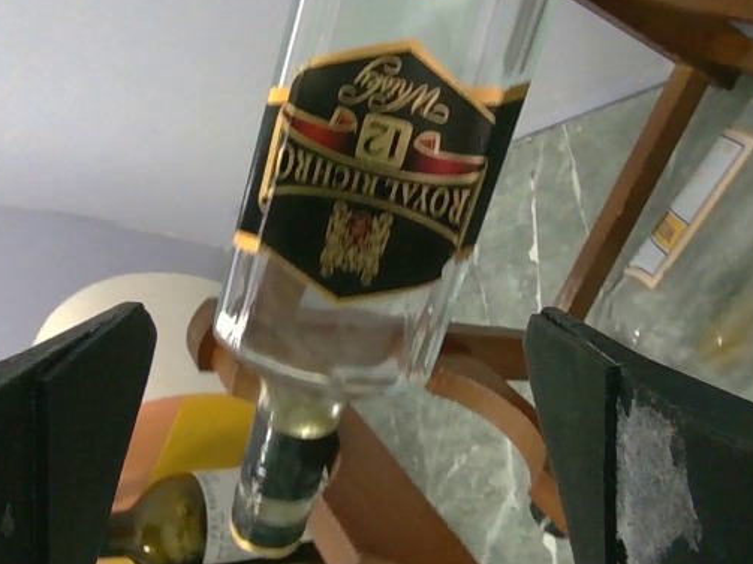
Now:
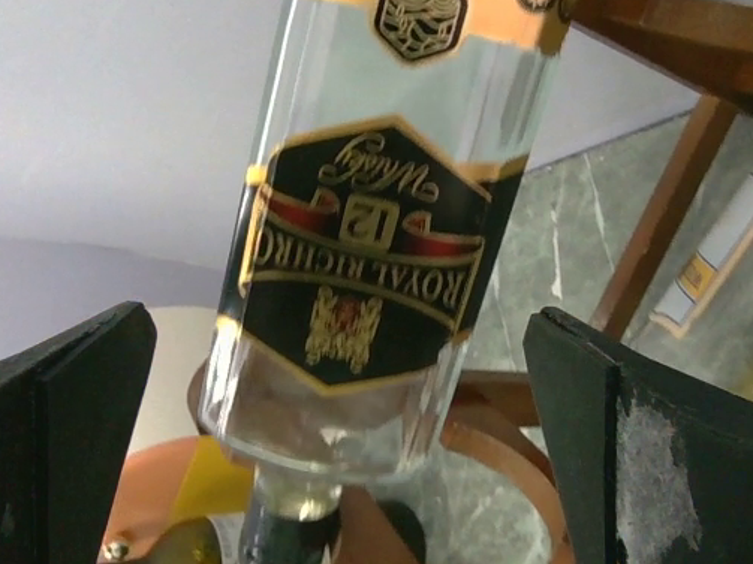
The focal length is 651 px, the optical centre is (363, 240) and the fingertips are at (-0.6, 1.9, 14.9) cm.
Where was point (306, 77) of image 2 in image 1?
[329, 2]
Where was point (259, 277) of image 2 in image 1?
[280, 191]
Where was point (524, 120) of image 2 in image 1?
[527, 50]
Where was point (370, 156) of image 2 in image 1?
[387, 78]
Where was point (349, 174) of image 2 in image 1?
[367, 95]
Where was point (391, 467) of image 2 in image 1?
[393, 379]
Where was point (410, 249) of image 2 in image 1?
[421, 167]
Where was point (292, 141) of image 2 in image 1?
[315, 62]
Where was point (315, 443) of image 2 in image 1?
[322, 354]
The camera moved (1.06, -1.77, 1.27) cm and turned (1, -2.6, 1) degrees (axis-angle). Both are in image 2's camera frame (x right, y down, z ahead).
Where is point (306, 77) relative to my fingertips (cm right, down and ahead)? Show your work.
Same point in image 1: (329, 2)
Lens distortion: small
With the camera's turn undone = (329, 2) rotated by (-1, 2.6, -1) degrees = (355, 16)
Disparity in y = 16 - 77 = -61 px
Pixels from centre = 16 - 240 = -224 px
Depth = (focal length * move down - pixels from centre * move ahead) / disparity = (651 * (-1.77) - (-224) * 1.27) / (-61) = (-1152.27 - (-284.48)) / (-61) = -867.79 / (-61) = 14.2 cm
Right of the camera = (x - centre x) * depth / focal length = (306 - 363) * 14.2 / 651 = -1.2 cm
Down from the camera = (y - centre y) * depth / focal length = (77 - 240) * 14.2 / 651 = -3.6 cm
From the fingertips = (right, down, depth) - fingertips = (-1.2, -3.6, 14.2) - (-0.6, 1.9, 14.9) = (-0.6, -5.5, -0.7) cm
If I closed now, would that point be between the fingertips? no
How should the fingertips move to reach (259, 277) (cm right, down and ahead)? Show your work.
Same point in image 1: (280, 191)
Lens distortion: small
With the camera's turn undone = (280, 191) rotated by (-1, 2.6, -1) degrees = (309, 204)
Disparity in y = 204 - 277 = -73 px
Pixels from centre = 204 - 240 = -36 px
Depth = (focal length * move down - pixels from centre * move ahead) / disparity = (651 * (-1.77) - (-36) * 1.27) / (-73) = (-1152.27 - (-45.72)) / (-73) = -1106.55 / (-73) = 15.2 cm
Right of the camera = (x - centre x) * depth / focal length = (259 - 363) * 15.2 / 651 = -2.4 cm
Down from the camera = (y - centre y) * depth / focal length = (277 - 240) * 15.2 / 651 = 0.9 cm
From the fingertips = (right, down, depth) - fingertips = (-2.4, 0.9, 15.2) - (-0.6, 1.9, 14.9) = (-1.8, -1.0, 0.3) cm
If I closed now, would that point be between the fingertips? maybe
